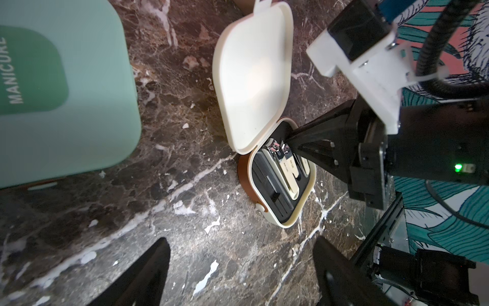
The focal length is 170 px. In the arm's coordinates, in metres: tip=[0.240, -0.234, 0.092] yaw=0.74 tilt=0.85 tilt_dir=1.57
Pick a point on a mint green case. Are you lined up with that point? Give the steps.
Mint green case: at (66, 92)
Spot straight below the gripper: (188, 216)
Gap right in the image ≈ -0.084 m
Gap up in the image ≈ 0.079 m
Image right, in the arm's axes = (cos(yaw), sin(yaw)) = (cos(0.74), sin(0.74)) = (0.738, 0.674)
Image up, in the arm's axes = (-sin(yaw), cos(yaw)) = (-0.674, 0.738)
Move = gap right × image right + gap up × image up = -0.084 × (0.738, 0.674) + 0.079 × (-0.674, 0.738) = (-0.115, 0.002) m
Target = tip + move = (0.240, -0.234) + (-0.115, 0.002) = (0.125, -0.232) m
Length of the move = √((-0.115)² + 0.002²) = 0.115 m
Lined up (within 0.02 m)? 0.115 ≥ 0.02, so no
